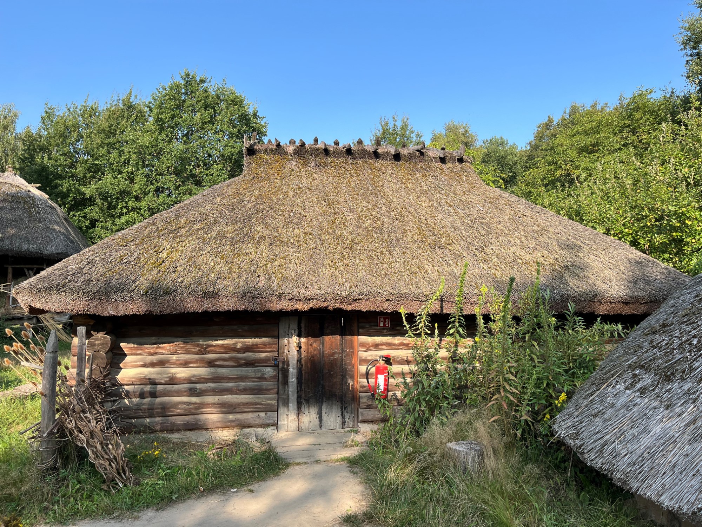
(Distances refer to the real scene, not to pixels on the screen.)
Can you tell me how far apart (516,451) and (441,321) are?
241 centimetres

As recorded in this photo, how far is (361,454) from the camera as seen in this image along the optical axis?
5.38 metres

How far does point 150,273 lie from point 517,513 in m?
4.89

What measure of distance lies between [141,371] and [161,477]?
1740 millimetres

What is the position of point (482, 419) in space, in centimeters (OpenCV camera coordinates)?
(139, 164, 458)

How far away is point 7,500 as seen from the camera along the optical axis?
423 cm

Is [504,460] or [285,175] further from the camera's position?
[285,175]

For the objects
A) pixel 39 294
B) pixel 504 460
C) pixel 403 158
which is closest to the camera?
pixel 504 460

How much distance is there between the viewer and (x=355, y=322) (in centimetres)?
655

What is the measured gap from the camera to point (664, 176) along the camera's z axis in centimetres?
1060

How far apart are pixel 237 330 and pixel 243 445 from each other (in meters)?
1.56

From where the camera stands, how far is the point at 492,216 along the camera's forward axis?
25.7 feet

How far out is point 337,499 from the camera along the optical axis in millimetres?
4434

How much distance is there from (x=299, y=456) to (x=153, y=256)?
3.27m

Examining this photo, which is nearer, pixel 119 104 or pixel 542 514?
pixel 542 514

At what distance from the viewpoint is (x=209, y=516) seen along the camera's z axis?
4.14 metres

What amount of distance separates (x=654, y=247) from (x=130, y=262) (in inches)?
422

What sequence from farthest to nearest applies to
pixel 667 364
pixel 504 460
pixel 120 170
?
pixel 120 170, pixel 504 460, pixel 667 364

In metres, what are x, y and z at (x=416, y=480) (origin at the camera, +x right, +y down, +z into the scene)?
(0.65, 2.14, 4.31)

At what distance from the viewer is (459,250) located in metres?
6.72

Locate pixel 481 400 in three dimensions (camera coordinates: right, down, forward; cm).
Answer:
(144, 151, 481)

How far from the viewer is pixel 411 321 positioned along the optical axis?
258 inches

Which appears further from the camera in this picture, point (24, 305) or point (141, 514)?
point (24, 305)
